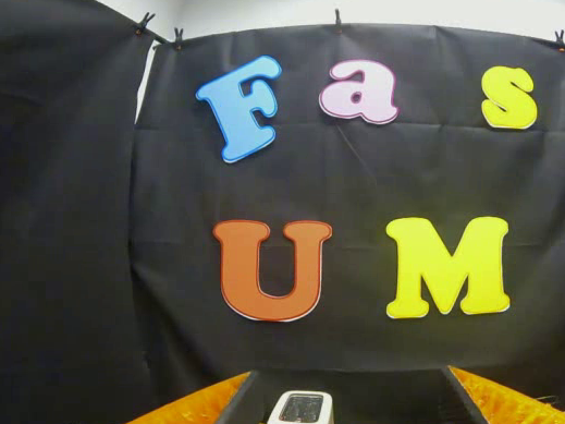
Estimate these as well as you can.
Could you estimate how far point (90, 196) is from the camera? Maybe 79.2 centimetres.
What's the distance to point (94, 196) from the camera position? That's 80.1 centimetres.
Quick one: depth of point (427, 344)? Roughly 78.0 centimetres from the viewpoint.
